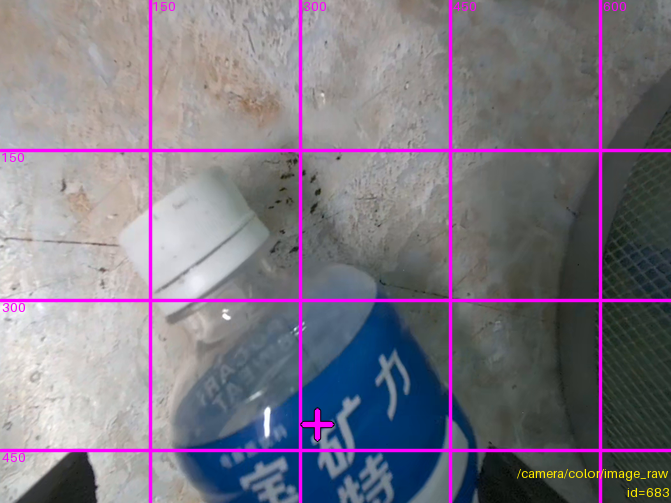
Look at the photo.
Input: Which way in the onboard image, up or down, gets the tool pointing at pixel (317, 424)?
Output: up
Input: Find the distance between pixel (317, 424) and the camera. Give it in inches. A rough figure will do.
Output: approx. 3 inches
